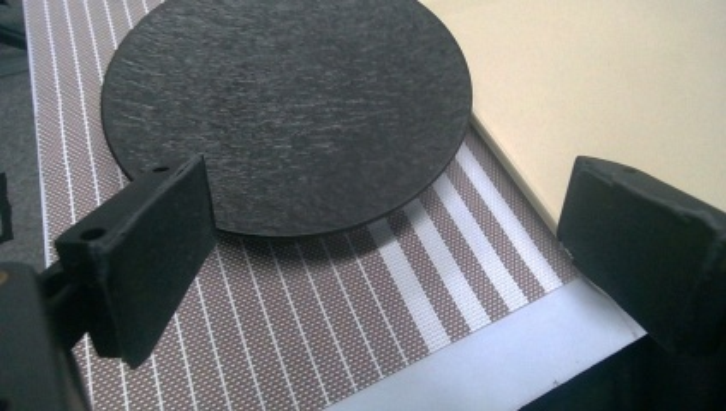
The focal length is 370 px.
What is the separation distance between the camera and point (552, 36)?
275mm

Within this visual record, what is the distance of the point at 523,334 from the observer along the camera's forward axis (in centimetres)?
17.8

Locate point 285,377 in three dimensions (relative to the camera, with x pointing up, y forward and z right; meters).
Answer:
(-0.075, 0.162, -0.034)

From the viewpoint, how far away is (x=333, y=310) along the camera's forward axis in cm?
17.7

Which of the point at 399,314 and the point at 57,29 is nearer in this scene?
the point at 399,314

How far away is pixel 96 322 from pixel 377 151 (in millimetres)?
159

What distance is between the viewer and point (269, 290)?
7.05 inches

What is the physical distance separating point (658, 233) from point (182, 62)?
24.8 centimetres

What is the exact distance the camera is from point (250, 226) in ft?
0.563

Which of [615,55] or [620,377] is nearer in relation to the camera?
[620,377]

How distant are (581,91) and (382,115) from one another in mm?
144

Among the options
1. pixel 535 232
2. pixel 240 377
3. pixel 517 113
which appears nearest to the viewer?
pixel 240 377

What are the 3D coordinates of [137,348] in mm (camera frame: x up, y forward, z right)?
(-26, 67, -41)

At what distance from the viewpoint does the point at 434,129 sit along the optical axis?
20.7cm

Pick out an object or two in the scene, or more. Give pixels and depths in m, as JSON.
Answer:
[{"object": "brown-and-white striped woven placemat", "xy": [283, 329], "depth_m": 0.171}]

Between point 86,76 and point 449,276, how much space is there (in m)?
0.252

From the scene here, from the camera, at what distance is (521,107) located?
24.2 cm

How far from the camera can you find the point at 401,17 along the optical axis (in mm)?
249
